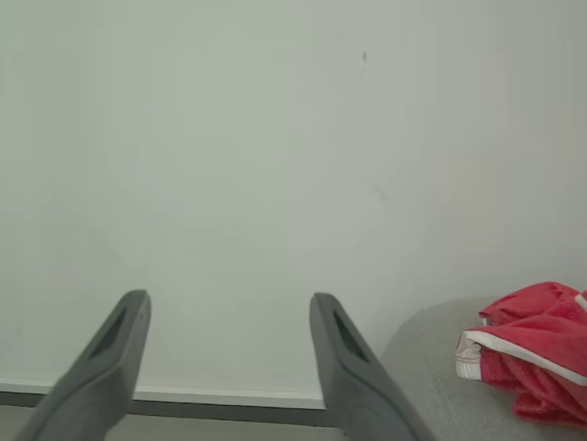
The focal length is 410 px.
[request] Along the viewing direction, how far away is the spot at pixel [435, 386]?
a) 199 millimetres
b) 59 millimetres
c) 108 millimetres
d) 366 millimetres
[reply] d) 366 millimetres
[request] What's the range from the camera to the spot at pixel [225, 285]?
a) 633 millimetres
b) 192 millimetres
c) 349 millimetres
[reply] a) 633 millimetres
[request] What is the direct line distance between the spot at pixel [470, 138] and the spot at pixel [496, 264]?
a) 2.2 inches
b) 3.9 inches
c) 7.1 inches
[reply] c) 7.1 inches
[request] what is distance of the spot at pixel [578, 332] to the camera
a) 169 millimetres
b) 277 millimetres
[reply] b) 277 millimetres
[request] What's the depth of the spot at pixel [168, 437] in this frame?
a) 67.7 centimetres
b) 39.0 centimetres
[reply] a) 67.7 centimetres
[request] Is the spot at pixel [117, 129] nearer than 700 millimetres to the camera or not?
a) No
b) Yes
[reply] b) Yes
